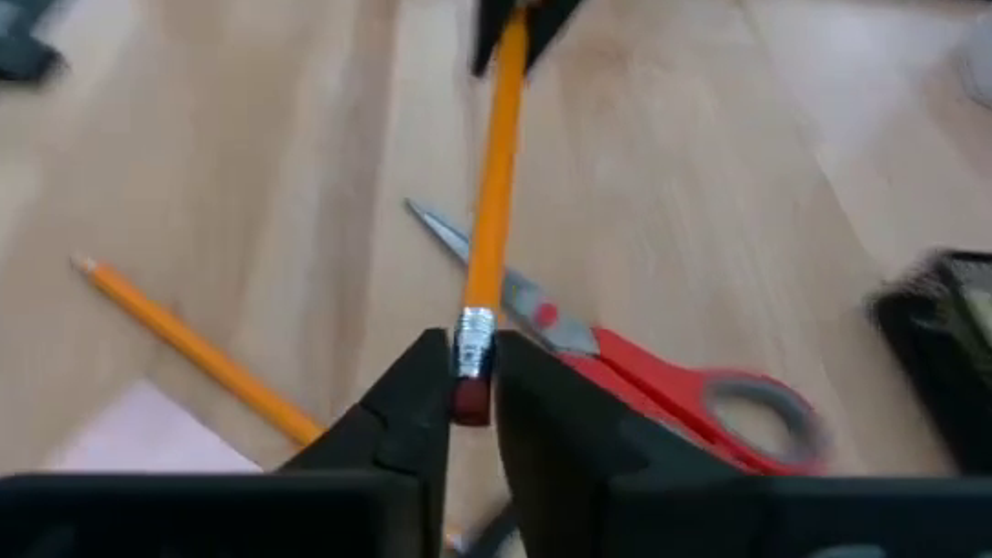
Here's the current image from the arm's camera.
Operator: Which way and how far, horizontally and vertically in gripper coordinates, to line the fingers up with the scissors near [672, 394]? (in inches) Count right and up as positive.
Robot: [3.2, -2.6]
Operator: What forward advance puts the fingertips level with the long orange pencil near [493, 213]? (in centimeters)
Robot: 2.4
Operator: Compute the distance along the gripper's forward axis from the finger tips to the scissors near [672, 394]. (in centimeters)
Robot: 8.4
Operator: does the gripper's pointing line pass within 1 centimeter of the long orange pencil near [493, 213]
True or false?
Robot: False.
